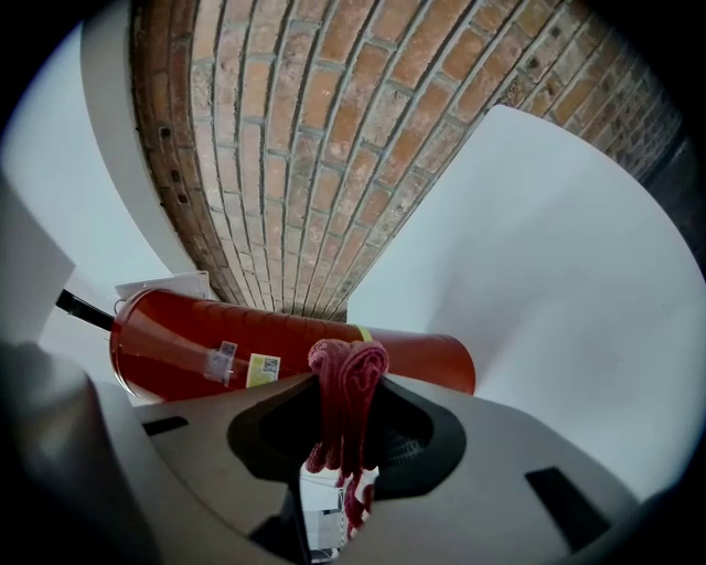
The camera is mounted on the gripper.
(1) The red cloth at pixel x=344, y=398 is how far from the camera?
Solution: 3.2 inches
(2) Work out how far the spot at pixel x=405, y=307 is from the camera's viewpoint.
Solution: 13.8 inches
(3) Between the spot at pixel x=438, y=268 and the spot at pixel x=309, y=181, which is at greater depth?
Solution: The spot at pixel x=309, y=181
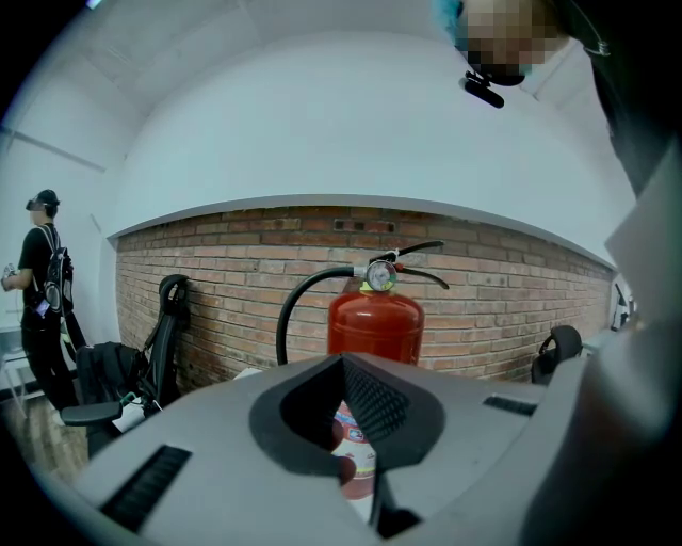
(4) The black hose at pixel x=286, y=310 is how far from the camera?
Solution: 8.0 inches
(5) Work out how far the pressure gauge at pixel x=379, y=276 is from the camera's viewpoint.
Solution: 7.4 inches
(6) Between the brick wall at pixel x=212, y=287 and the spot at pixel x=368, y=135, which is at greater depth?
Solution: The brick wall at pixel x=212, y=287
